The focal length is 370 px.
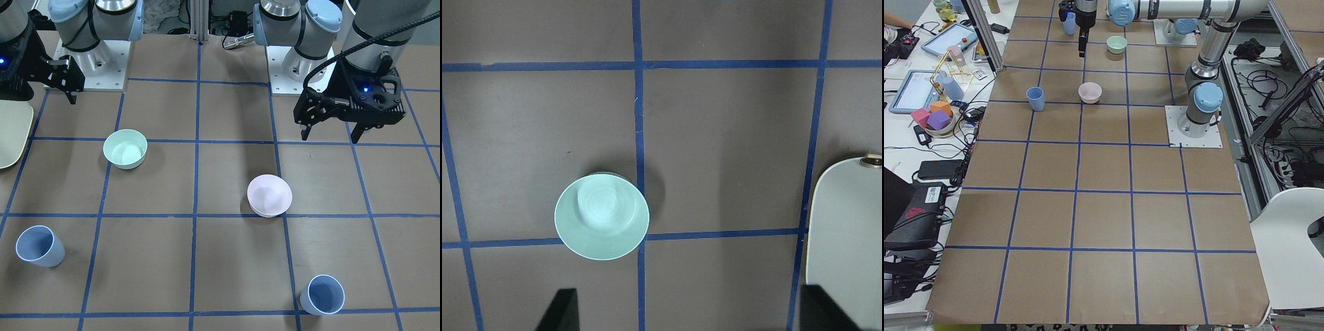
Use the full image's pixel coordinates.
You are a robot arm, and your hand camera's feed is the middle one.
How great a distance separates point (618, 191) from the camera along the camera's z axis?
19.79 inches

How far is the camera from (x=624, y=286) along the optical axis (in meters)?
0.553

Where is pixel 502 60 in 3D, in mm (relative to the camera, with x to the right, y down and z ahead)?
(-195, -127, 443)

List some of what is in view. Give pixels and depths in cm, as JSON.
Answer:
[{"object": "mint-green bowl", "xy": [601, 216], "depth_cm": 51.4}]

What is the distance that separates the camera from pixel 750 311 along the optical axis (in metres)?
0.585

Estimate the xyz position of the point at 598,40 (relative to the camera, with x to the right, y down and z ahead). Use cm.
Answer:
(-7.8, -15.3, 44.5)

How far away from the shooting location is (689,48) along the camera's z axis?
456 mm

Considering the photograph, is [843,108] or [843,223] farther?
[843,223]

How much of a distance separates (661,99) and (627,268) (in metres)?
0.253

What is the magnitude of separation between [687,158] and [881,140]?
0.905 feet

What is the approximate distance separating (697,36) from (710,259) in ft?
1.040

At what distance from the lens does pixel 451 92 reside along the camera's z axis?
450 mm

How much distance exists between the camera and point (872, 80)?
487 millimetres

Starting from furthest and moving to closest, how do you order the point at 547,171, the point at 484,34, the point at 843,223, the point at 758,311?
the point at 758,311 → the point at 843,223 → the point at 547,171 → the point at 484,34

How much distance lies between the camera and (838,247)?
0.553 m

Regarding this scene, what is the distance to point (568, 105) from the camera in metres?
0.466

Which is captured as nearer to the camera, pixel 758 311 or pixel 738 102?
pixel 738 102

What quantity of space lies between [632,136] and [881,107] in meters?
0.342
